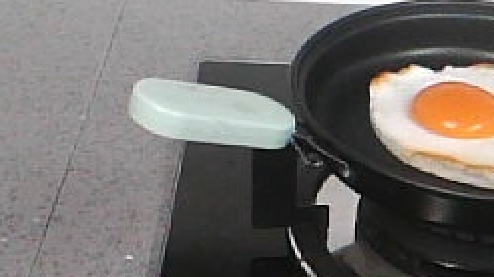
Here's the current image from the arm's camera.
Q1. If the egg @ (489, 126)'s image x-coordinate (increasing rightward) were mistakenly reported using the pale green handle's, would the value be too small or too large?
A1. too small

Q2. If the column index for the egg @ (489, 126) were accidentally copied from the pale green handle, would it be too small or too large, with columns numbered left to right?
A2. too small

